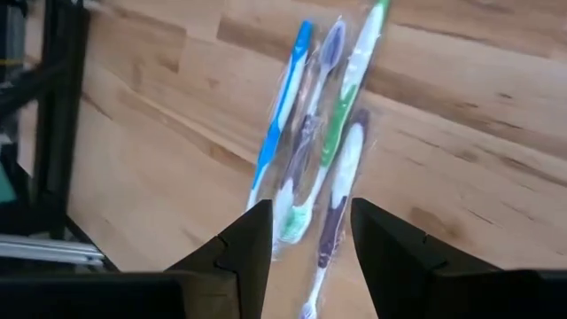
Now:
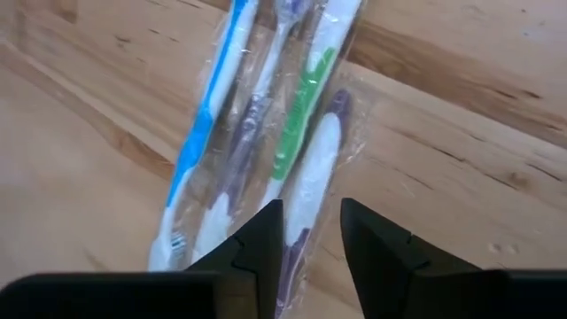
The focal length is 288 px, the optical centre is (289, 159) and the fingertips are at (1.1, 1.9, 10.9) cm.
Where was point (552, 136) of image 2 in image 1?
[486, 128]
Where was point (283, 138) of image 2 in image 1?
[327, 140]
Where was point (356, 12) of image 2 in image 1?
[369, 62]
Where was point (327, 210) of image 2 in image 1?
[357, 184]
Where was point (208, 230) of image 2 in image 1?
[279, 203]
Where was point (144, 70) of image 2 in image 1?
[229, 101]
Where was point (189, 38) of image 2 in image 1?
[259, 79]
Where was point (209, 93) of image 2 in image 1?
[277, 114]
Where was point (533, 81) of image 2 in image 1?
[473, 97]
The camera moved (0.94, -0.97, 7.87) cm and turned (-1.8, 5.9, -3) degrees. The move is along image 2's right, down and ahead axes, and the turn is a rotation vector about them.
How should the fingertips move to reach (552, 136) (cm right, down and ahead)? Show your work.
Same point in image 1: (486, 128)
Lens distortion: small
Without the rotation = (486, 128) rotated by (1.8, -5.9, 3) degrees = (447, 130)
Shift in x = 447 - 552 = -105 px
Pixels from centre = 447 - 289 = 158 px
Depth = (focal length × move right - pixels from centre × move ahead) / shift = (288 × 0.94 - 158 × 7.87) / (-105) = (270.72 - 1243.46) / (-105) = -972.74 / (-105) = 9.3 cm
Right of the camera = (x - centre x) × depth / focal length = (552 - 289) × 9.3 / 288 = 8.5 cm
Down from the camera = (y - centre y) × depth / focal length = (136 - 159) × 9.3 / 288 = -0.7 cm
From the fingertips = (right, down, depth) - fingertips = (8.5, -0.7, 9.3) - (1.1, 1.9, 10.9) = (7.4, -2.6, -1.6) cm
Would the fingertips close on that exact spot? no
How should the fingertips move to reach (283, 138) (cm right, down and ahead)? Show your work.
Same point in image 1: (327, 140)
Lens distortion: small
Without the rotation = (327, 140) rotated by (1.8, -5.9, 3) degrees = (298, 132)
Shift in x = 298 - 283 = 15 px
Pixels from centre = 298 - 289 = 9 px
Depth = (focal length × move right - pixels from centre × move ahead) / shift = (288 × 0.94 - 9 × 7.87) / 15 = (270.72 - 70.83) / 15 = 199.89 / 15 = 13.3 cm
Right of the camera = (x - centre x) × depth / focal length = (283 - 289) × 13.3 / 288 = -0.3 cm
Down from the camera = (y - centre y) × depth / focal length = (138 - 159) × 13.3 / 288 = -1.0 cm
From the fingertips = (right, down, depth) - fingertips = (-0.3, -1.0, 13.3) - (1.1, 1.9, 10.9) = (-1.4, -2.9, 2.4) cm
Would the fingertips close on that exact spot? no
